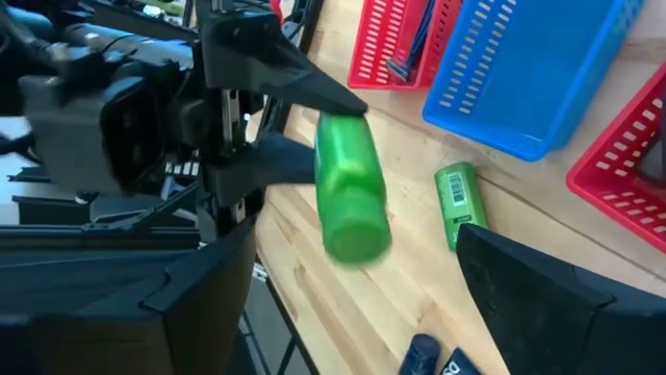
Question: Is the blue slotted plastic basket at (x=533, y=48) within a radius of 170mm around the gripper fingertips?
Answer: No.

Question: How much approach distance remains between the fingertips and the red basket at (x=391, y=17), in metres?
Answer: About 0.344m.

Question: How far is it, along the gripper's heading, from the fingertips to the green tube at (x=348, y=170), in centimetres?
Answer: About 3.5cm.

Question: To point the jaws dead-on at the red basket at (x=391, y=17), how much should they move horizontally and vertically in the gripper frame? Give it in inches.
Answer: Right 2.4in and up 4.0in.

